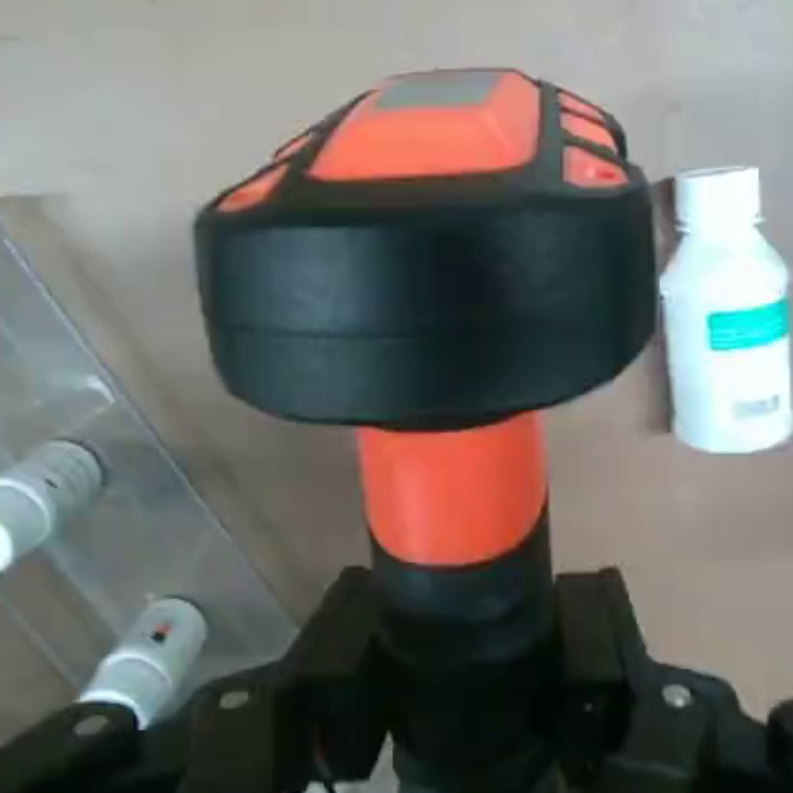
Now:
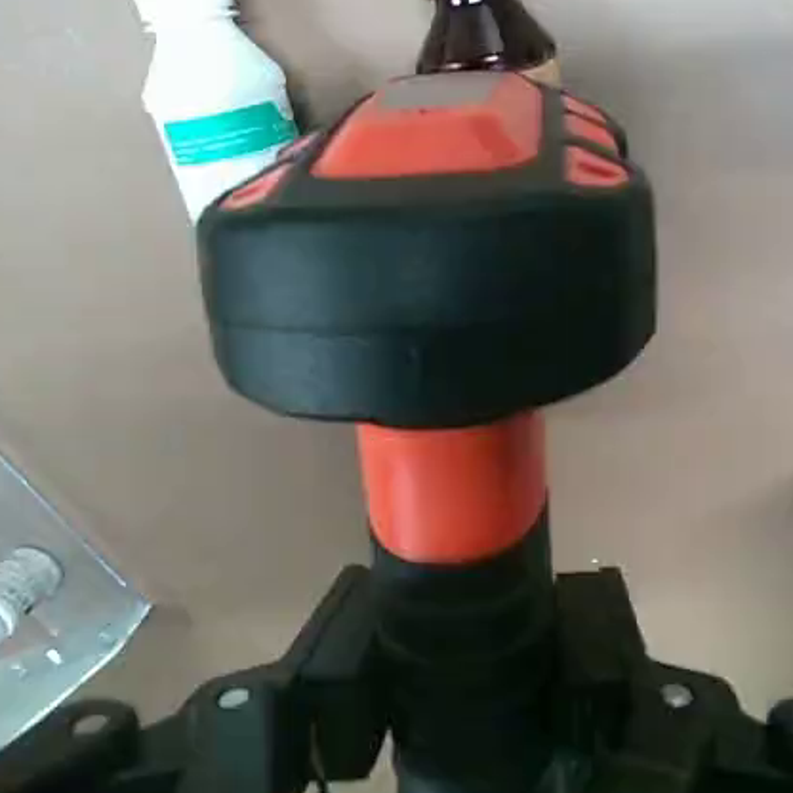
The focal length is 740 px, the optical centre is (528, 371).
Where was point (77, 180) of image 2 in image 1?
hidden
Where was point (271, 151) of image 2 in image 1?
[780, 339]
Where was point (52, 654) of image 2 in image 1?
out of view
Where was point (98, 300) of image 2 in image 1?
hidden
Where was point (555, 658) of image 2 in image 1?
on the gripper
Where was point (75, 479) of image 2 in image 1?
hidden
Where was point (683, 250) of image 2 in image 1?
out of view
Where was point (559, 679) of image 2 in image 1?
on the gripper
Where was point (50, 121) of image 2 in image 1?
hidden
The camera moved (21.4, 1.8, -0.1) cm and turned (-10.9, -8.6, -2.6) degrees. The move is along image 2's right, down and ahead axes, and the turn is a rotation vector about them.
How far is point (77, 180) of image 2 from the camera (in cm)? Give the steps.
In image 1: hidden, so can't triangulate
Depth ≈ 29.2 cm
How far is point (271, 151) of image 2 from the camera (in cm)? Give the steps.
In image 1: (780, 339)
Lens distortion: small
With the camera's turn undone = (780, 339) rotated by (10.9, 8.6, 2.6) degrees = (925, 203)
Parallax in x = 925 - 271 = 654 px
Pixels from centre = 925 - 528 = 397 px
Depth = (focal length · move right - pixels from centre · move ahead) / parallax = (740 · 21.4 - 397 · (-0.1)) / 654 = (15836 - (-39.7)) / 654 = 15875.7 / 654 = 24.3 cm
